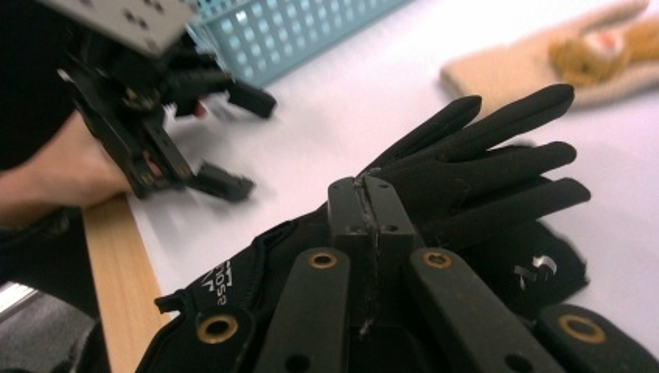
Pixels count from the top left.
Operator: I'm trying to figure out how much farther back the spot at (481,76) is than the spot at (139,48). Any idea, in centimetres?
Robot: Depth difference is 5.0 centimetres.
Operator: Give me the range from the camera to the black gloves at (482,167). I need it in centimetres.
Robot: Close to 15.8 centimetres.
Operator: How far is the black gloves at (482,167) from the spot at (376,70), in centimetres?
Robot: It's about 18.1 centimetres.
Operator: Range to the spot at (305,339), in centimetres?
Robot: The spot at (305,339) sits about 5.1 centimetres away.
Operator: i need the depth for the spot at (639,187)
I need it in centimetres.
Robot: 18.3 centimetres or so.
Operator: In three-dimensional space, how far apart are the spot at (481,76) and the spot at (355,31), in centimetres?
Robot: Around 16.9 centimetres.
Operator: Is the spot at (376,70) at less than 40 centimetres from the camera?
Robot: yes
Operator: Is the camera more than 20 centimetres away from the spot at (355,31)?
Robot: yes
